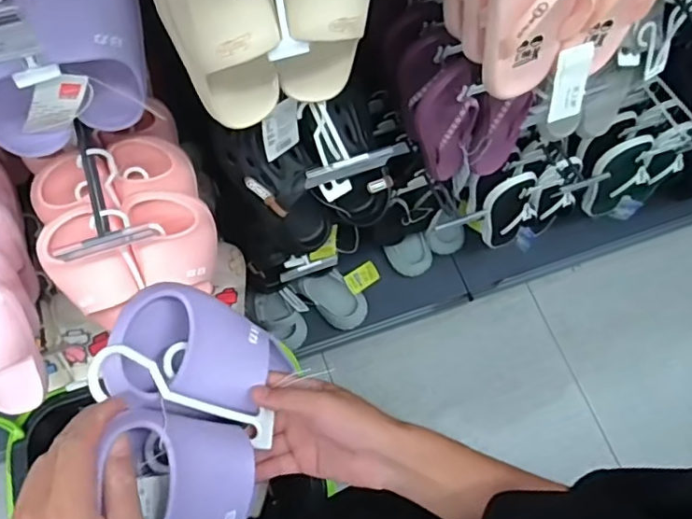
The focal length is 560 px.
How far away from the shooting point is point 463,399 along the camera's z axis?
60.60 inches

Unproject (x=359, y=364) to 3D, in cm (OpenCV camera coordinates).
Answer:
(2.9, 27.6, 152.4)

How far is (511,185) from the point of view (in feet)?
3.795

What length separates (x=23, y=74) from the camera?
1.540 feet

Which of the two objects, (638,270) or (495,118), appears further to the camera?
(638,270)

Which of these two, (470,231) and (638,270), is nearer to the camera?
(470,231)

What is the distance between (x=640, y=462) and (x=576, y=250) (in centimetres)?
56.2

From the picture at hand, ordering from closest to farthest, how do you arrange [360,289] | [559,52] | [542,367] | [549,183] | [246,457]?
[246,457] → [559,52] → [549,183] → [360,289] → [542,367]

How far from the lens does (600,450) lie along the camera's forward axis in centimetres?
154.1

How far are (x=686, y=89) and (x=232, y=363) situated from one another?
1113mm

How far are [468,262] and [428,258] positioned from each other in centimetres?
10.8

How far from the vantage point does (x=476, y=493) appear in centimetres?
43.4

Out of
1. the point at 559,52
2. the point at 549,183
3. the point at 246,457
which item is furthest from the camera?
the point at 549,183

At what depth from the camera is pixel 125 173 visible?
0.725 m

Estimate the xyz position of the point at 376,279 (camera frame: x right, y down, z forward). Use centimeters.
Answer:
(7.4, 4.7, 145.6)

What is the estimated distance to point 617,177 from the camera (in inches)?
49.97

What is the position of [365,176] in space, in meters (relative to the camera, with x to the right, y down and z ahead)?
(0.026, -0.123, 0.813)

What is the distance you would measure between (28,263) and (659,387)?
1.633 metres

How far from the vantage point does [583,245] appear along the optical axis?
156.8 centimetres

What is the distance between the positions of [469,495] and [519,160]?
892 millimetres

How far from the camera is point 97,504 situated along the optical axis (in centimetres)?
32.2

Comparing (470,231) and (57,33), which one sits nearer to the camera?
(57,33)

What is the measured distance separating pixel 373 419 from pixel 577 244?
4.206 feet
